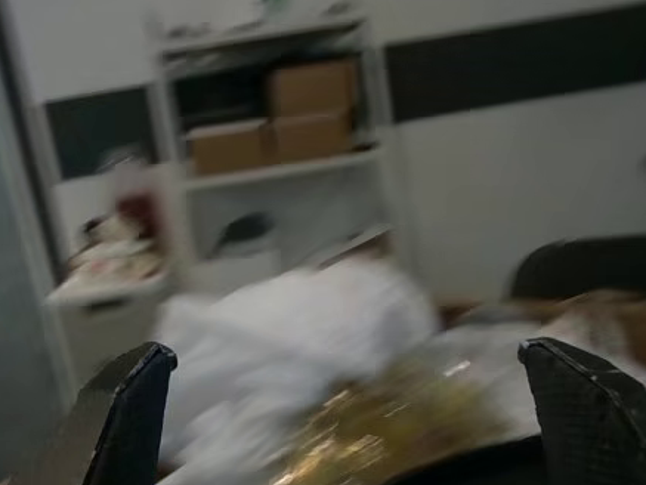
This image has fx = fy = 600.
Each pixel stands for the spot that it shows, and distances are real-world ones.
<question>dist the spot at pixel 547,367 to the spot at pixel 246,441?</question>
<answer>20.6cm</answer>
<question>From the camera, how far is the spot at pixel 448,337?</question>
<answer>32.9cm</answer>
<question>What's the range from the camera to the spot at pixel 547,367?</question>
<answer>10.4cm</answer>
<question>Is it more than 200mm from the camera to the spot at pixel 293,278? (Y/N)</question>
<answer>Y</answer>
